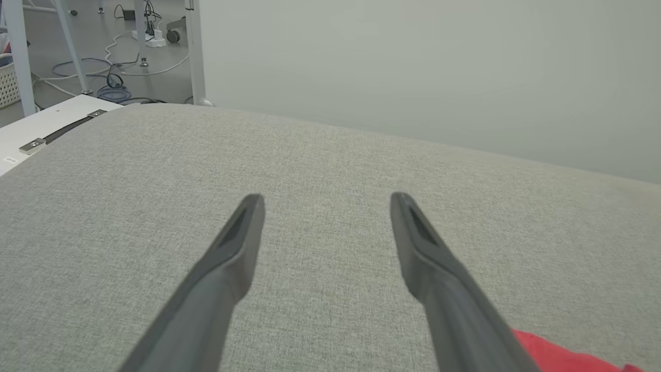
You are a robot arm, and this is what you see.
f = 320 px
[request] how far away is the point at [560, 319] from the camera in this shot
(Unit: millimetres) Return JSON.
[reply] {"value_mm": 231}
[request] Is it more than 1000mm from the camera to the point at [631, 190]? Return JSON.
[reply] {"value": false}
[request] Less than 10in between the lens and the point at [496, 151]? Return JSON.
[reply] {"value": false}
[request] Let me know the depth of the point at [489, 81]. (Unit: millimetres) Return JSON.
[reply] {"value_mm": 597}
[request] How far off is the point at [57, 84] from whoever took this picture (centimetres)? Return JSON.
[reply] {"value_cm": 115.1}
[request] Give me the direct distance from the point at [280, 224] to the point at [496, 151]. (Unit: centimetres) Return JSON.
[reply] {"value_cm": 57.9}
